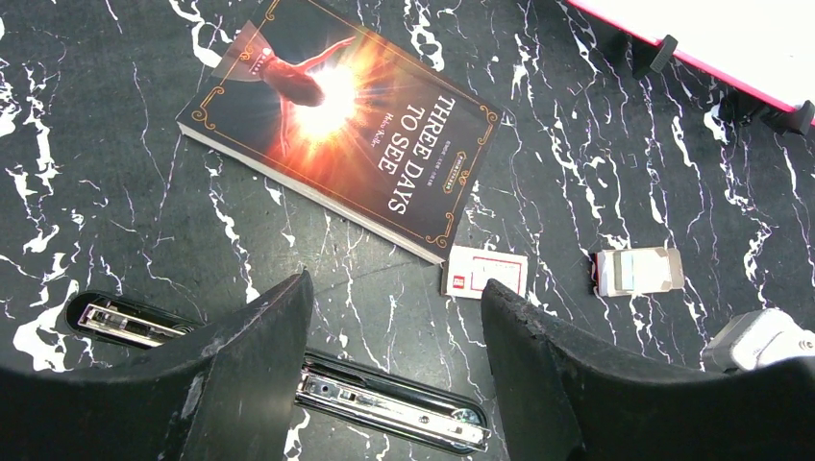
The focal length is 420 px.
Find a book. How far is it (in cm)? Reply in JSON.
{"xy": [318, 103], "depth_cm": 30.7}
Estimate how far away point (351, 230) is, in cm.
31.4
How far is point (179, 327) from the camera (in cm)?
25.8
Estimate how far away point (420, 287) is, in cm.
32.3
